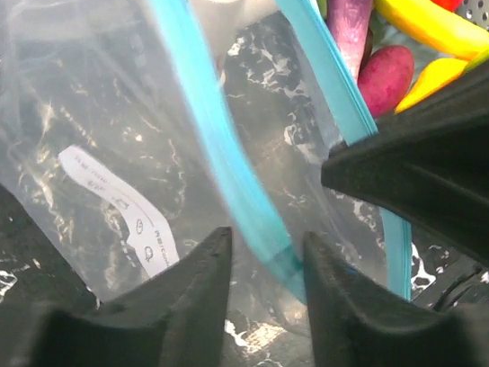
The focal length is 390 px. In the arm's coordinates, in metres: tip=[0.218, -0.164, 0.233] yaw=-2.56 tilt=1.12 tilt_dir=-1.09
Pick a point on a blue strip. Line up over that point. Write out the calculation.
Blue strip: pixel (341, 91)
Spot straight below the gripper: (265, 238)
Offset right in the image ≈ 0.022 m
Offset up in the image ≈ 0.050 m
Image right, in the arm's axes = (cos(yaw), sin(yaw)) = (cos(-2.56), sin(-2.56)) = (-0.836, -0.549)
Image up, in the arm's axes = (-sin(yaw), cos(yaw)) = (0.549, -0.836)
Move = offset right × image right + offset up × image up = 0.022 × (-0.836, -0.549) + 0.050 × (0.549, -0.836) = (0.009, -0.054) m
Target = tip + move = (0.218, -0.164) + (0.009, -0.054) = (0.227, -0.218) m
Distance to move = √(0.009² + (-0.054)²) = 0.055 m
Lined up before moving (within 0.02 m)? 0.055 ≥ 0.02, so no
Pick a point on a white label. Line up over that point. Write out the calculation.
White label: pixel (153, 242)
Spot straight below the gripper: (265, 238)
Offset right in the image ≈ -0.060 m
Offset up in the image ≈ 0.018 m
Image right, in the arm's axes = (cos(yaw), sin(yaw)) = (cos(-2.56), sin(-2.56)) = (-0.836, -0.549)
Image up, in the arm's axes = (-sin(yaw), cos(yaw)) = (0.549, -0.836)
Move = offset right × image right + offset up × image up = -0.060 × (-0.836, -0.549) + 0.018 × (0.549, -0.836) = (0.060, 0.018) m
Target = tip + move = (0.218, -0.164) + (0.060, 0.018) = (0.278, -0.146) m
Distance to move = √(0.060² + 0.018²) = 0.063 m
Lined up before moving (within 0.02 m)? 0.063 ≥ 0.02, so no
